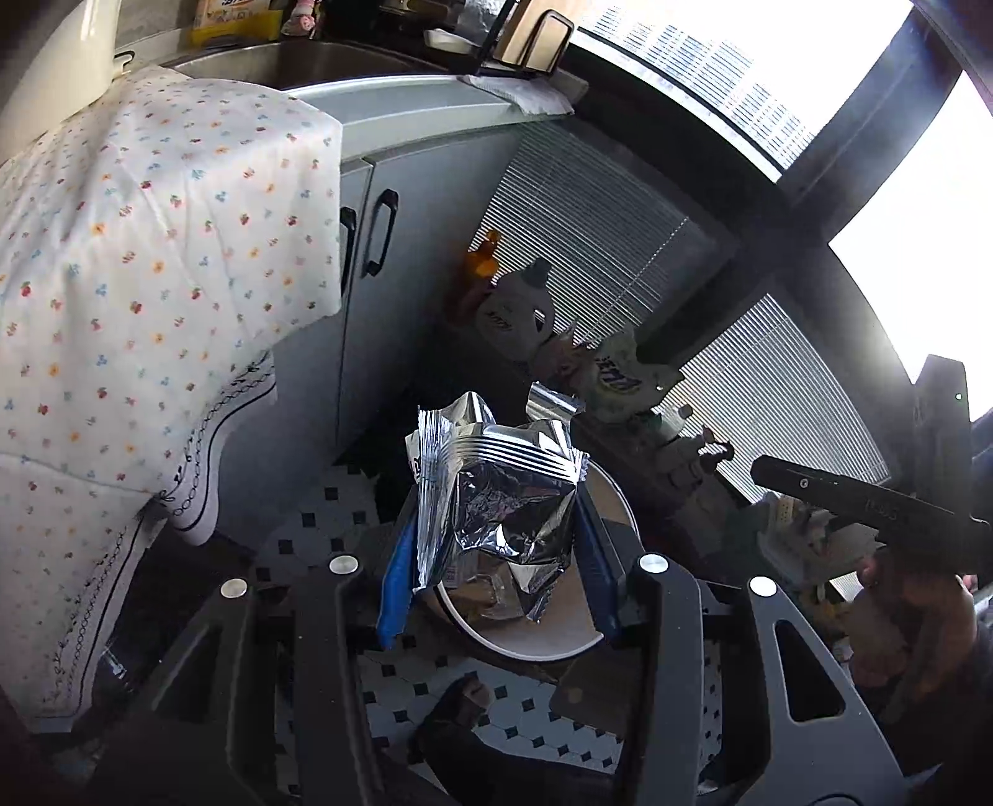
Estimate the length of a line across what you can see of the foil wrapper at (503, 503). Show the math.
True size: about 4.4 cm
Endpoints: (419, 508), (574, 499)
Size in the image = sqrt((574 - 419)^2 + (508 - 499)^2) = 155 px
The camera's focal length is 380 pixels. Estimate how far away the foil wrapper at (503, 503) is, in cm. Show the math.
Depth = focal length * true size / size in the image = 380 * 4.4 / 155 = 10.8 cm
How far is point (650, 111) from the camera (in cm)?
49.4
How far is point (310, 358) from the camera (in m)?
0.45
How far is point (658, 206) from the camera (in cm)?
60.9
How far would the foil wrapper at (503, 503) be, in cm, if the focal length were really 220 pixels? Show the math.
Depth = focal length * true size / size in the image = 220 * 4.4 / 155 = 6.2 cm
